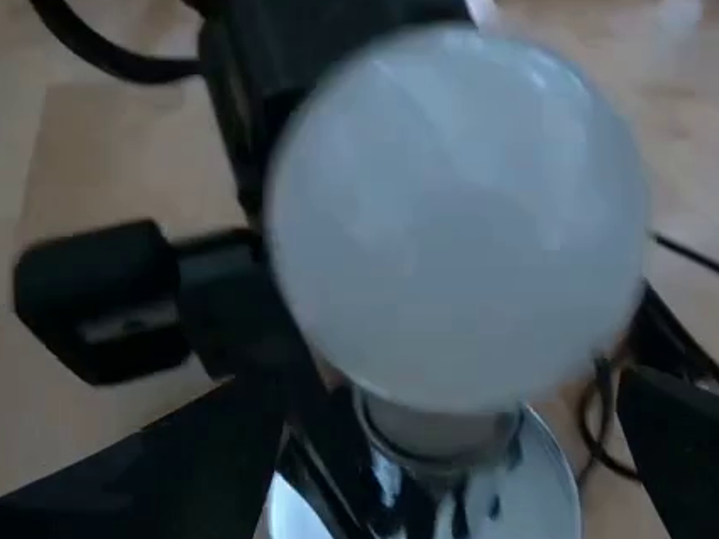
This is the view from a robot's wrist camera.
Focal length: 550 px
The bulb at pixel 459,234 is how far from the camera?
Estimated at 0.078m.
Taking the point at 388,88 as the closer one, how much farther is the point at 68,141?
0.286m.
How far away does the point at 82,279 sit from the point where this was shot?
The point at 82,279 sits about 0.151m away.
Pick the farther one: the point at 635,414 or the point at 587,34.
The point at 587,34 lies farther out.
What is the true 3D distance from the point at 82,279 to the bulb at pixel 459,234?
Straight line: 0.115m.
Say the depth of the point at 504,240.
It's 0.077m away.
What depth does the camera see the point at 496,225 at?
It's about 0.077m away.
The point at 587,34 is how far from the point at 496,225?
I'd say 0.462m.
